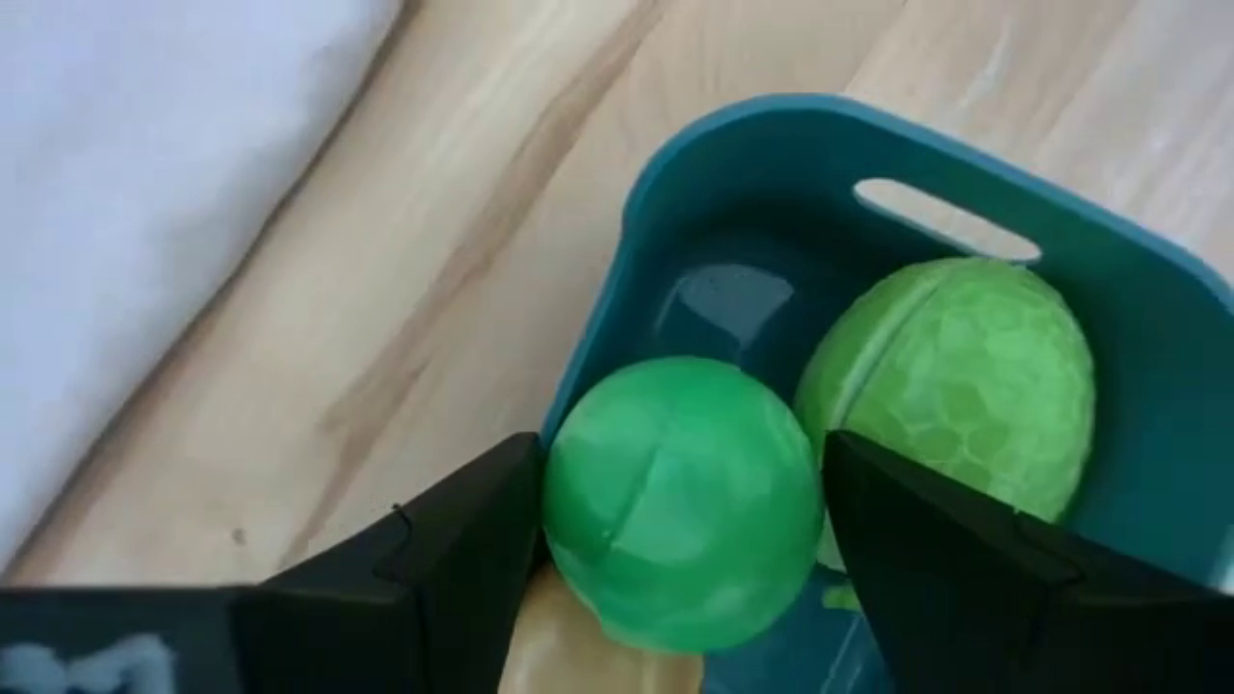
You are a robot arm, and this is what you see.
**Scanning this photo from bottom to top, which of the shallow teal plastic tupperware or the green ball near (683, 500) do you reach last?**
The shallow teal plastic tupperware.

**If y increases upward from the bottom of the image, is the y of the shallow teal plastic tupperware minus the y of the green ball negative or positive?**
Positive.

